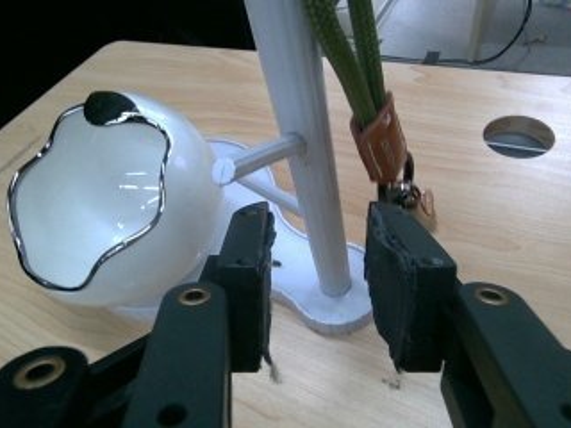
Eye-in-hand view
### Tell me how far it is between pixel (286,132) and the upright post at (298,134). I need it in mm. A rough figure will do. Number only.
5

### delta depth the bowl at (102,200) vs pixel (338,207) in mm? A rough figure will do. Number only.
110

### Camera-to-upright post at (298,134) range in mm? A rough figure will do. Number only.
139

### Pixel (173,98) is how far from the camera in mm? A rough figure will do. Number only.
436

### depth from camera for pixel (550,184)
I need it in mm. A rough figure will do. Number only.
266

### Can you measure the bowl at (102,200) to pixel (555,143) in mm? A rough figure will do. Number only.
341

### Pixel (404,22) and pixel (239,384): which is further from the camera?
pixel (404,22)

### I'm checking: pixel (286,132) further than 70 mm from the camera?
Yes

